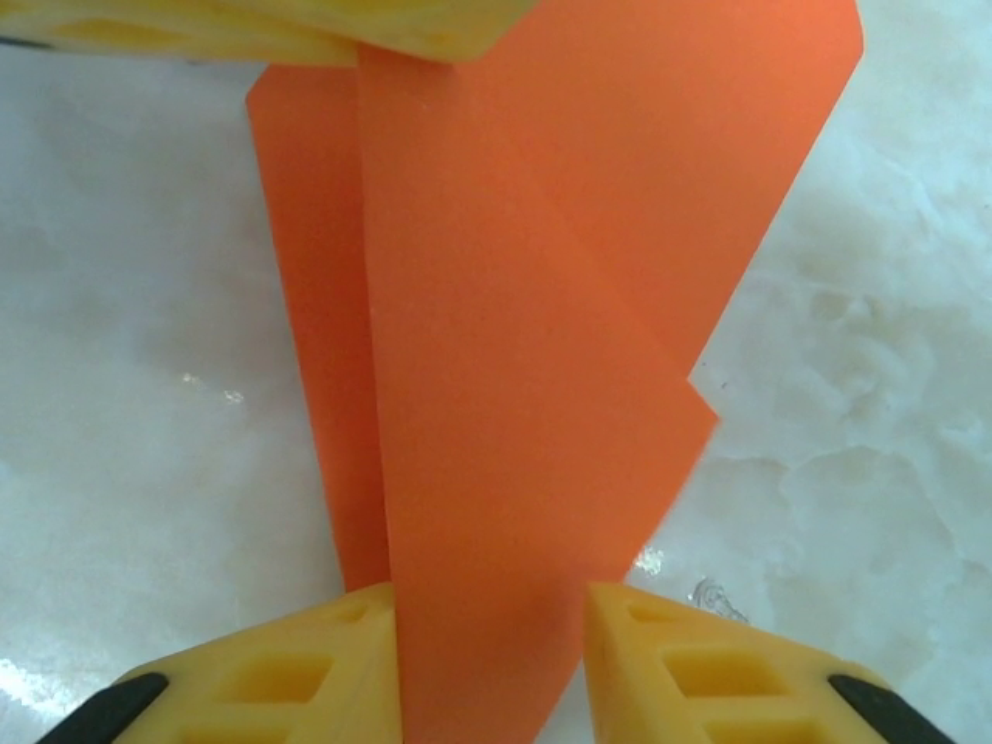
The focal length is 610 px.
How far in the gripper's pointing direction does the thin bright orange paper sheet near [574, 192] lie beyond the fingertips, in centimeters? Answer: Looks like 4.7 centimeters.
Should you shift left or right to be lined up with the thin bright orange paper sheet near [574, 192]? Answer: Right, no doubt.
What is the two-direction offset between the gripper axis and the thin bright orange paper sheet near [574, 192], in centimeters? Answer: It's 1.4 centimeters right and 5.4 centimeters up.
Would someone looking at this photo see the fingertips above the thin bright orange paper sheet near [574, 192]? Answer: No.
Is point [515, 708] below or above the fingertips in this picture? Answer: In the picture, point [515, 708] is below the fingertips.
